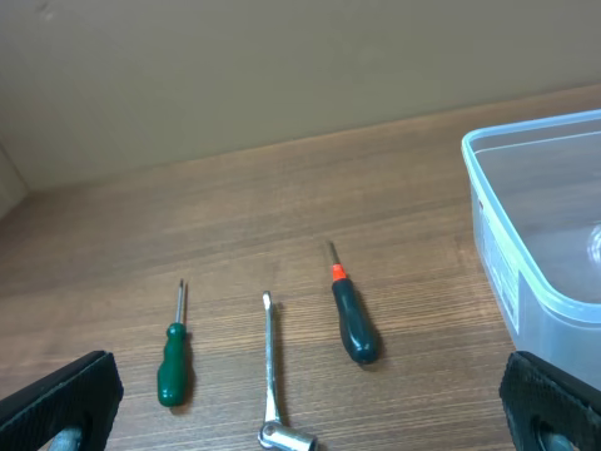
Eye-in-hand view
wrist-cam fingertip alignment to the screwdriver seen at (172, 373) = 10cm left, 15cm down
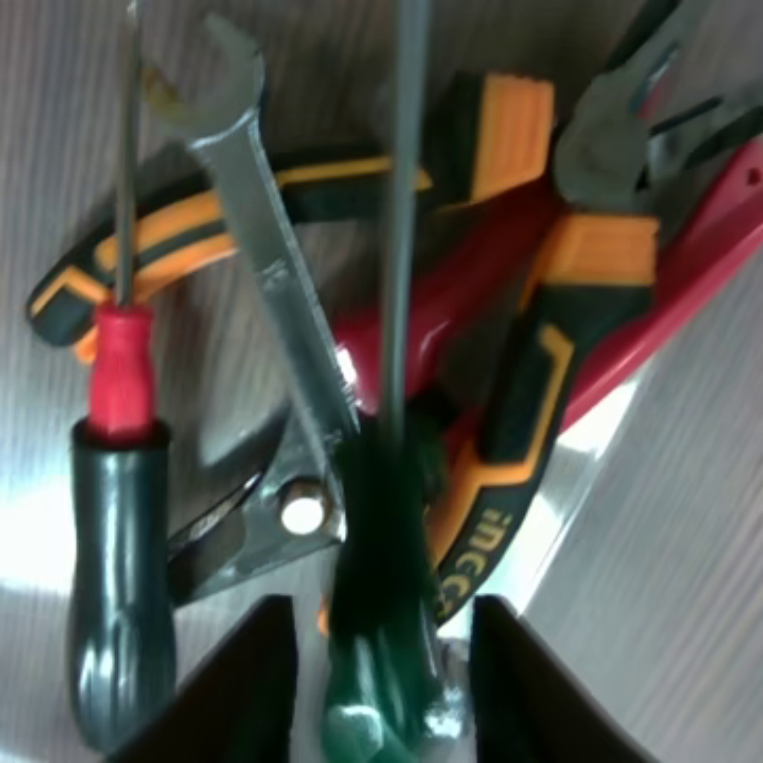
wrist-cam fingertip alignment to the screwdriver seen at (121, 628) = 5cm left, 2cm down
